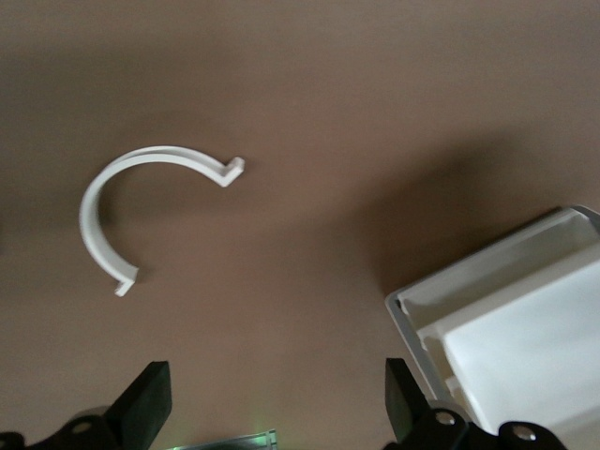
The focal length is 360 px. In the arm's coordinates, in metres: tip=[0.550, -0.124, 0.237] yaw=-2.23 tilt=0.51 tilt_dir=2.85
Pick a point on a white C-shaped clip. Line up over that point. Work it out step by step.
White C-shaped clip: pixel (115, 266)
Going straight down, the gripper lands at: (244, 167)
Offset right in the image ≈ -0.142 m
Offset up in the image ≈ -0.087 m
Image right, in the arm's axes = (cos(yaw), sin(yaw)) = (cos(-2.23), sin(-2.23)) = (-0.612, -0.790)
Image up, in the arm's axes = (-sin(yaw), cos(yaw)) = (0.790, -0.612)
Move = offset right · image right + offset up · image up = -0.142 · (-0.612, -0.790) + (-0.087) · (0.790, -0.612) = (0.018, 0.165) m
Target = tip + move = (0.550, -0.124) + (0.018, 0.165) = (0.568, 0.041) m
Distance to move = √(0.018² + 0.165²) = 0.166 m
Lined up before moving (within 0.02 m)? 0.166 ≥ 0.02, so no
